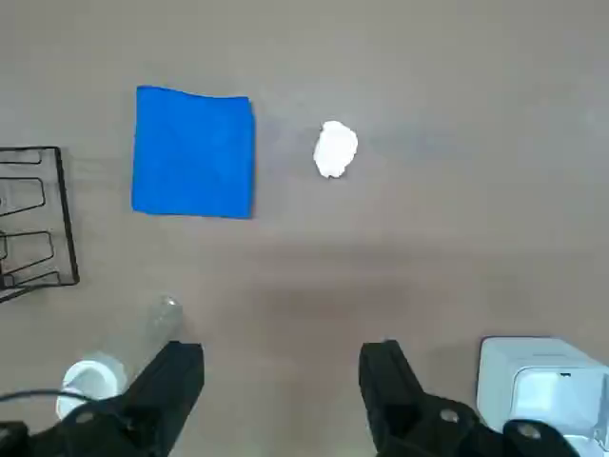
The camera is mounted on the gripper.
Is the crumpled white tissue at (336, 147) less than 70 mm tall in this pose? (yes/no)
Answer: Yes
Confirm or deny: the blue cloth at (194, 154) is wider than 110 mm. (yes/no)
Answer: Yes
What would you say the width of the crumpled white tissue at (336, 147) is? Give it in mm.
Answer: Around 61 mm
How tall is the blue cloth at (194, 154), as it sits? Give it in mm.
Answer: Around 36 mm
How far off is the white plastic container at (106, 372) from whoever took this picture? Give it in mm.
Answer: Around 411 mm
